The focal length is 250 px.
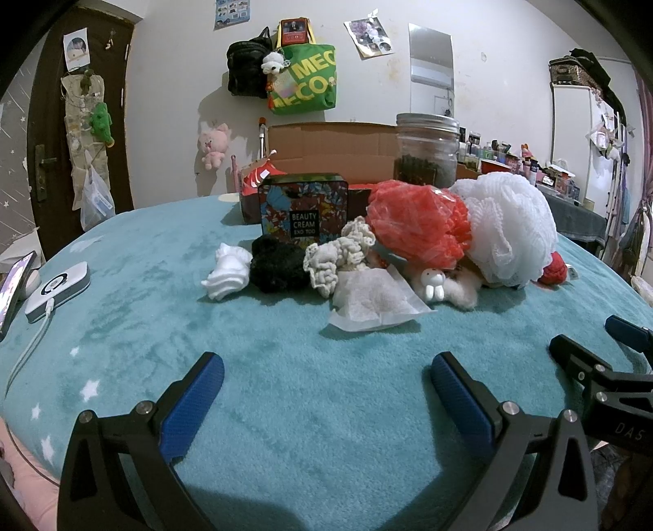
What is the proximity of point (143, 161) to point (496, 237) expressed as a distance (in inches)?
68.17

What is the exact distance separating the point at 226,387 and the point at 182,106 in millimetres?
1564

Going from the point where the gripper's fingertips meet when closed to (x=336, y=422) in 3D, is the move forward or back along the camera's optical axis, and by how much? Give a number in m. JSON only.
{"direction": "back", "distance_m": 0.044}

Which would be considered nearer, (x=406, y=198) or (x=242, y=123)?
(x=406, y=198)

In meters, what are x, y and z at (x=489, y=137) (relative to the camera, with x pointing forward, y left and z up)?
(1.165, -1.051, 0.943)

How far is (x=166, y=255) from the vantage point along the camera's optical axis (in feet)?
0.710

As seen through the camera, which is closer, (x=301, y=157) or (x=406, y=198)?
(x=406, y=198)

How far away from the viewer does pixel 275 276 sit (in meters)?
0.146

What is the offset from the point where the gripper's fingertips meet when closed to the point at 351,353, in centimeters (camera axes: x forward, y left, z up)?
(-1.3, -1.2, 0.1)

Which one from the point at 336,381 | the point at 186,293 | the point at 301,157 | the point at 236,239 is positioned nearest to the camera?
the point at 336,381

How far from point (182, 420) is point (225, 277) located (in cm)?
9.5

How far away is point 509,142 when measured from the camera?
1167 mm

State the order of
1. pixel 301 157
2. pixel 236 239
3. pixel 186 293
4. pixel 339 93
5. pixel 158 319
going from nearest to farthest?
pixel 158 319
pixel 186 293
pixel 236 239
pixel 301 157
pixel 339 93

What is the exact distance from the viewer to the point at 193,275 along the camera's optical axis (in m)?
0.182

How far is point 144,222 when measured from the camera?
0.349 m

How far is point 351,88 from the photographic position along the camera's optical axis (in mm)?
1028

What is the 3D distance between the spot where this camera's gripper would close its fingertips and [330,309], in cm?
2.6

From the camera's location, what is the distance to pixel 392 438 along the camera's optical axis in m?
0.079

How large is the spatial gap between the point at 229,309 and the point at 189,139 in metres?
1.443

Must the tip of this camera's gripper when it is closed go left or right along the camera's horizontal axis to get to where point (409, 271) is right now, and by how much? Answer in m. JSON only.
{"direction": "right", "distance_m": 0.055}

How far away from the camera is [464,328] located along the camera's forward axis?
0.131 m

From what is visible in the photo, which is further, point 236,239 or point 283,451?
point 236,239

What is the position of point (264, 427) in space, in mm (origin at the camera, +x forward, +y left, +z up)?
(83, 24, -55)

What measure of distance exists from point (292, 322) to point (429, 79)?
62.26 inches

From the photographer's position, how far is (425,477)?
6.3cm

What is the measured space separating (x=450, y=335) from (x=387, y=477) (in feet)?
0.285

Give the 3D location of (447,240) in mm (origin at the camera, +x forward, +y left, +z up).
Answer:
(135, -71, 25)
